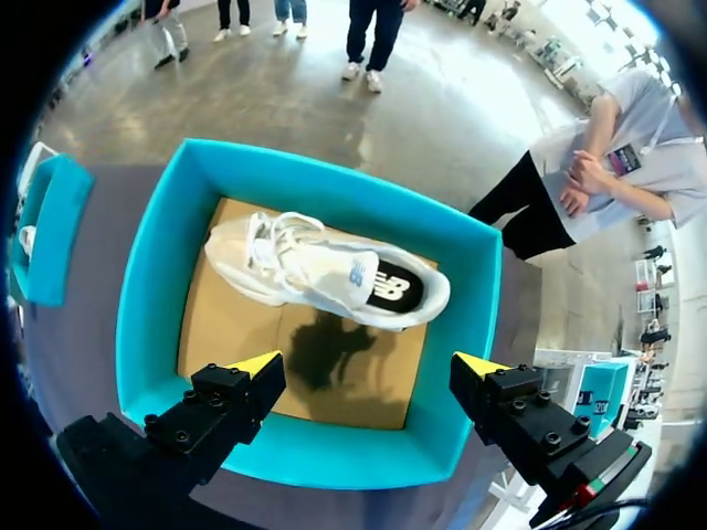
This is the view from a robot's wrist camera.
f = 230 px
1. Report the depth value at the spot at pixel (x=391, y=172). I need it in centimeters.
129.9 cm
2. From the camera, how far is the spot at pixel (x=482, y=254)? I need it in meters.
0.254 m
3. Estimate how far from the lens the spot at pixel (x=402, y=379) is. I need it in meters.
0.316 m
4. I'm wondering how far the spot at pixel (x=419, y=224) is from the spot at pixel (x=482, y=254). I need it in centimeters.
8.4 cm
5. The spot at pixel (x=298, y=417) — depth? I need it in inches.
10.6 in
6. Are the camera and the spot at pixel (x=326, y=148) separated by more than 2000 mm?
no
